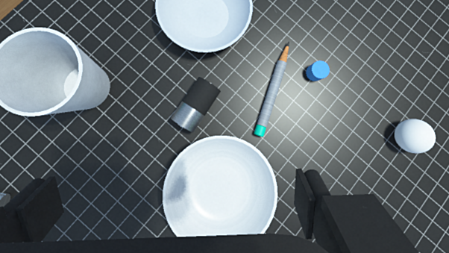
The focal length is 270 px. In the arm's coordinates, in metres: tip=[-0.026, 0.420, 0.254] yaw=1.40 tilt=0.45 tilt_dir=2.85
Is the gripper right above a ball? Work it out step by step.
Ball: pixel (415, 136)
Where the gripper would land: (200, 148)
Offset right in the picture: about 0.256 m
Offset up in the picture: about 0.008 m
Picture right, in the arm's axes = (cos(yaw), sin(yaw)) = (cos(1.40), sin(1.40)) = (0.170, 0.985)
Picture up, in the arm's axes = (-sin(yaw), cos(yaw)) = (-0.985, 0.170)
Move = offset right * picture right + offset up * picture up = 0.256 * (0.170, 0.985) + 0.008 * (-0.985, 0.170) = (0.036, 0.254) m
New position = tip + move = (-0.026, 0.420) + (0.036, 0.254) = (0.010, 0.674) m
Distance to move = sqrt(0.036^2 + 0.254^2) = 0.257 m
Lined up (within 0.02 m)? 0.257 >= 0.02, so no
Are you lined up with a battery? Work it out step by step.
Battery: pixel (195, 104)
Where the gripper would land: (200, 148)
Offset right in the picture: about -0.005 m
Offset up in the picture: about 0.051 m
Picture right, in the arm's axes = (cos(yaw), sin(yaw)) = (cos(1.40), sin(1.40)) = (0.170, 0.985)
Picture up, in the arm's axes = (-sin(yaw), cos(yaw)) = (-0.985, 0.170)
Move = offset right * picture right + offset up * picture up = -0.005 * (0.170, 0.985) + 0.051 * (-0.985, 0.170) = (-0.051, 0.004) m
New position = tip + move = (-0.026, 0.420) + (-0.051, 0.004) = (-0.077, 0.424) m
Distance to move = sqrt((-0.051)^2 + 0.004^2) = 0.051 m
Lined up (within 0.02 m)? 0.051 >= 0.02, so no
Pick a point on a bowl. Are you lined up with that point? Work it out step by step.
Bowl: pixel (219, 189)
Where the gripper would land: (200, 148)
Offset right in the picture: about 0.022 m
Offset up in the picture: about -0.051 m
Picture right, in the arm's axes = (cos(yaw), sin(yaw)) = (cos(1.40), sin(1.40)) = (0.170, 0.985)
Picture up, in the arm's axes = (-sin(yaw), cos(yaw)) = (-0.985, 0.170)
Move = offset right * picture right + offset up * picture up = 0.022 * (0.170, 0.985) + (-0.051) * (-0.985, 0.170) = (0.054, 0.013) m
New position = tip + move = (-0.026, 0.420) + (0.054, 0.013) = (0.028, 0.433) m
Distance to move = sqrt(0.054^2 + 0.013^2) = 0.056 m
Lined up (within 0.02 m)? 0.056 >= 0.02, so no
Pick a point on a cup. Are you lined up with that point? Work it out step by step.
Cup: pixel (46, 75)
Where the gripper would land: (200, 148)
Offset right in the picture: about -0.171 m
Offset up in the picture: about 0.088 m
Picture right, in the arm's axes = (cos(yaw), sin(yaw)) = (cos(1.40), sin(1.40)) = (0.170, 0.985)
Picture up, in the arm's axes = (-sin(yaw), cos(yaw)) = (-0.985, 0.170)
Move = offset right * picture right + offset up * picture up = -0.171 * (0.170, 0.985) + 0.088 * (-0.985, 0.170) = (-0.116, -0.153) m
New position = tip + move = (-0.026, 0.420) + (-0.116, -0.153) = (-0.142, 0.267) m
Distance to move = sqrt((-0.116)^2 + (-0.153)^2) = 0.192 m
Lined up (within 0.02 m)? 0.192 >= 0.02, so no
